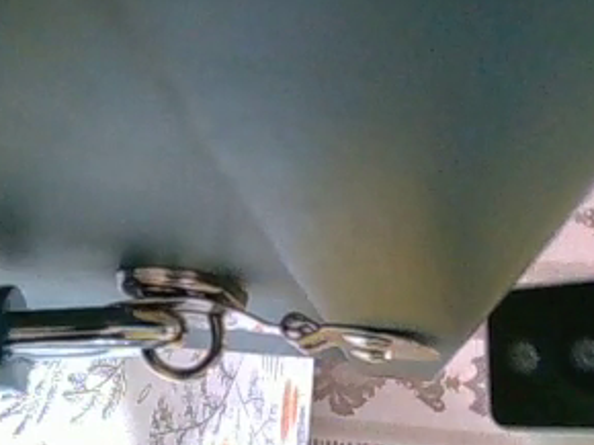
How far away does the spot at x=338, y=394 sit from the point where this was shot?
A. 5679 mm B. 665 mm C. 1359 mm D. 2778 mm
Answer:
B
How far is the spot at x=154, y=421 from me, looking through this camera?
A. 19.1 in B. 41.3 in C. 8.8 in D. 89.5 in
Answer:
C
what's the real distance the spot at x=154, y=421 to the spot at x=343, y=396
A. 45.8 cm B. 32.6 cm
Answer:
A
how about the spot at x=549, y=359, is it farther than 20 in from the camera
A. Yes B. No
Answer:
B
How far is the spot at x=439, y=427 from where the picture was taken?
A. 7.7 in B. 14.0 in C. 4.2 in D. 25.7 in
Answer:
D
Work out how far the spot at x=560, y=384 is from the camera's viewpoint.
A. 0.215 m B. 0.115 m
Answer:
A
